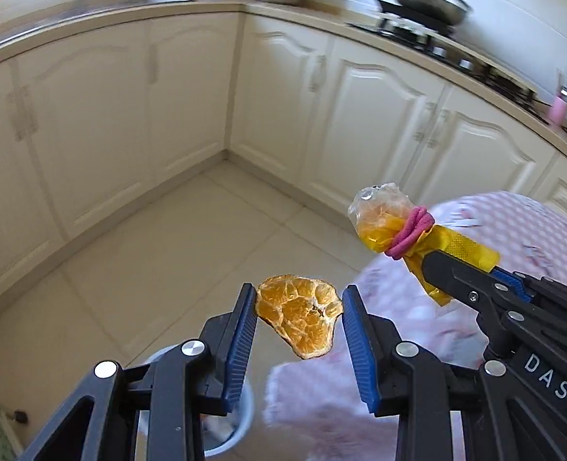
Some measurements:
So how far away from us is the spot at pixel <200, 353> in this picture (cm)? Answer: approx. 7.5cm
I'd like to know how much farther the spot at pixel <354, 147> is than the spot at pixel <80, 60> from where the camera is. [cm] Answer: approx. 45.0cm
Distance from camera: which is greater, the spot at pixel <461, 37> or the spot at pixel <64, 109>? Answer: the spot at pixel <461, 37>
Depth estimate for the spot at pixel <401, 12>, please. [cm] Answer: approx. 77.6cm
